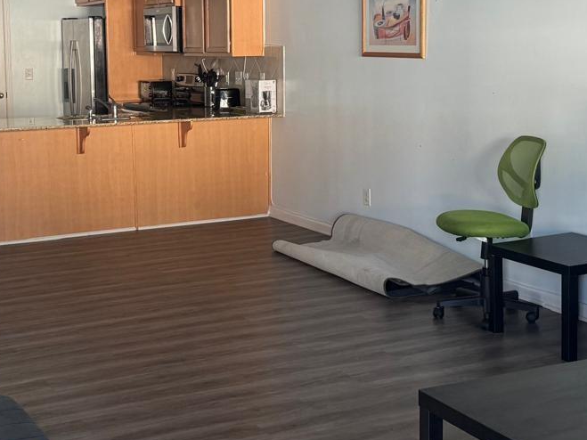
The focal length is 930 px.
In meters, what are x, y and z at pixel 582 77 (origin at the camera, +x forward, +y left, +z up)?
(5.17, -1.58, 0.79)

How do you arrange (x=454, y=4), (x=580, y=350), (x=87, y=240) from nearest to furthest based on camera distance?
(x=580, y=350) < (x=454, y=4) < (x=87, y=240)

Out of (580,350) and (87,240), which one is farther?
(87,240)

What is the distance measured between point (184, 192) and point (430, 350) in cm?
361

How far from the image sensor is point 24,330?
201 inches

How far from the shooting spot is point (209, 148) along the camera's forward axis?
800 centimetres

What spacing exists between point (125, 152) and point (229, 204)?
1089 mm

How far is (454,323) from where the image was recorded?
210 inches

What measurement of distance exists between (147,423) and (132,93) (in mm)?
6473

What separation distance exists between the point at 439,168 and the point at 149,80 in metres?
4.55

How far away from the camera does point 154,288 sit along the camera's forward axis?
5973mm

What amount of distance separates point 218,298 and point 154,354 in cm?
108

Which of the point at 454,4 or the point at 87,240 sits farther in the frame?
the point at 87,240

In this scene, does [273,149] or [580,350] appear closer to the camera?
[580,350]

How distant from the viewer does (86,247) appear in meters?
7.14

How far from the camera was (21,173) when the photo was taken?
721 centimetres

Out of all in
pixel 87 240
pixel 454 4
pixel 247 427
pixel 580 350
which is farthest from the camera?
pixel 87 240

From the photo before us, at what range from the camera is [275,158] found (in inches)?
325

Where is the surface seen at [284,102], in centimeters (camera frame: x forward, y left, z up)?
(802, 8, 102)

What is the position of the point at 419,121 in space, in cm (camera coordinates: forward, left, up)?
(639, -86, 68)

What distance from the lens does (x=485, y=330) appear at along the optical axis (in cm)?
520

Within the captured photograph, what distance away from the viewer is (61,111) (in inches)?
418

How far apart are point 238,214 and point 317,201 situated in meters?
0.90
